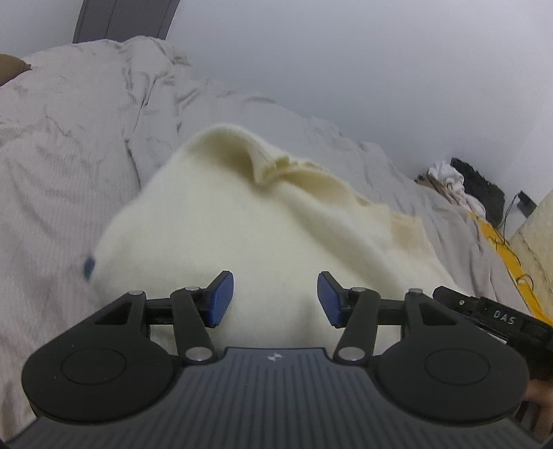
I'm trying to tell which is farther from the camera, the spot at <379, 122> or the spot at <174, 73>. spot at <379, 122>
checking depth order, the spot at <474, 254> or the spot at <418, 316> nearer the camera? spot at <418, 316>
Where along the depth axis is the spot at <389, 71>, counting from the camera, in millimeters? 934
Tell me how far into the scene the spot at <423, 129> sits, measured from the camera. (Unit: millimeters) 1044
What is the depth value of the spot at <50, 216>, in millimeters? 214
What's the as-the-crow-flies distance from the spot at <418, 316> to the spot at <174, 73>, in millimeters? 723
